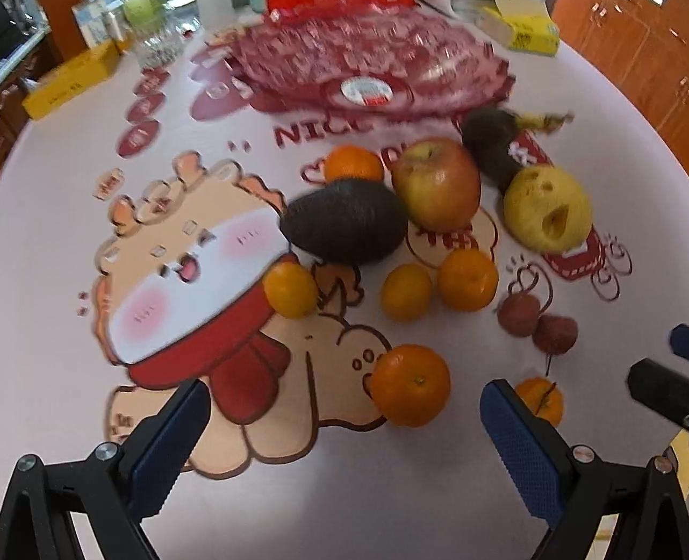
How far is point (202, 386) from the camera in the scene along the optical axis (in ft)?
0.338

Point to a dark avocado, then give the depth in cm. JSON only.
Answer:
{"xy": [343, 222], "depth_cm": 18.9}

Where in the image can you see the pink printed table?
(48, 259)

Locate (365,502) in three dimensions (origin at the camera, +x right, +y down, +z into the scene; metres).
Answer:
(0.013, 0.131, 0.163)

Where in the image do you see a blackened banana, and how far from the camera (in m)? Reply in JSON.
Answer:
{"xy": [496, 140], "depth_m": 0.183}

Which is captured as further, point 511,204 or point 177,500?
point 511,204

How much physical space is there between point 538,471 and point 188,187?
297 millimetres

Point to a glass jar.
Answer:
(155, 41)

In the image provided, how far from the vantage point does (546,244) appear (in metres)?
0.212

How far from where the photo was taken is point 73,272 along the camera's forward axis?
22.0 cm

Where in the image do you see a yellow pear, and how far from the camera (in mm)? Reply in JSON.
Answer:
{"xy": [548, 209], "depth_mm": 196}

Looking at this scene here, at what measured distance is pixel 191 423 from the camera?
3.64 inches

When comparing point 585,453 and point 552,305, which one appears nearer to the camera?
point 585,453

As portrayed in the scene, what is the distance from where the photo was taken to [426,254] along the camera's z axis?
0.234 meters

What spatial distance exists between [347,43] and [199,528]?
49.7 centimetres

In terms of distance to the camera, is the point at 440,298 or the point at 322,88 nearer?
the point at 440,298

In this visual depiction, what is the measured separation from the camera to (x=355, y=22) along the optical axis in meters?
0.324

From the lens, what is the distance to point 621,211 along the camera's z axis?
0.889 ft

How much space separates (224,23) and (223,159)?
0.387m

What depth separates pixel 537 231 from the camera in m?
0.208

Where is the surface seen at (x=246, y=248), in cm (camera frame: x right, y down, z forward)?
(-7.1, -2.3, 23.2)

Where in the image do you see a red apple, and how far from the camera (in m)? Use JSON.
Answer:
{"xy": [436, 185], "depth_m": 0.200}

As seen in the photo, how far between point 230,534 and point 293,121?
0.343 metres
